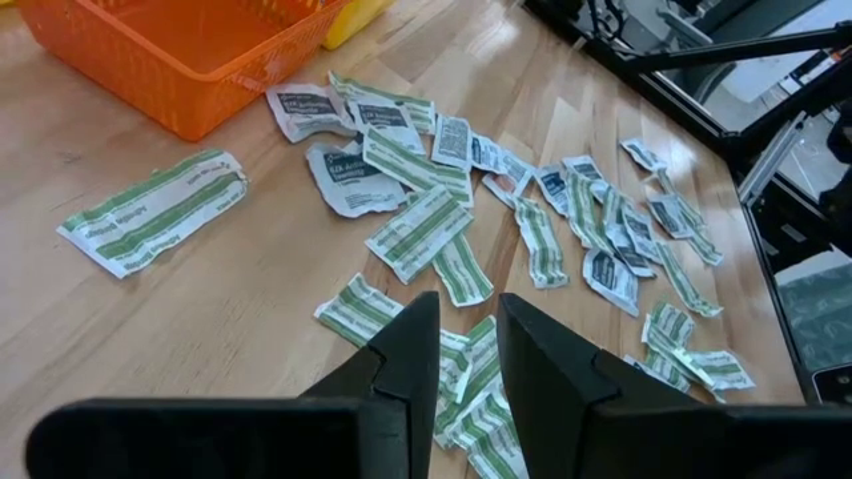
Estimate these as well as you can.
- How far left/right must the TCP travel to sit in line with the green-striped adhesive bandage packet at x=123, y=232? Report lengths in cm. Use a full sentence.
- Centering the tool tip on the green-striped adhesive bandage packet at x=123, y=232 calls for a sideways translation of 14.8 cm to the left.
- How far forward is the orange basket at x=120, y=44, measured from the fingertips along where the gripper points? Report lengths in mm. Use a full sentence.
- Along where the gripper points, the separation between its tips and the orange basket at x=120, y=44 is 109 mm.
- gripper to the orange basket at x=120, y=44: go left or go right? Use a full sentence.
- With the gripper as reference, the orange basket at x=120, y=44 sits to the left.
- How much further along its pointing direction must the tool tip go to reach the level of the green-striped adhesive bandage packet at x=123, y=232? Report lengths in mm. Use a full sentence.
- The fingertips would draw level with the green-striped adhesive bandage packet at x=123, y=232 after a forward move of 85 mm.
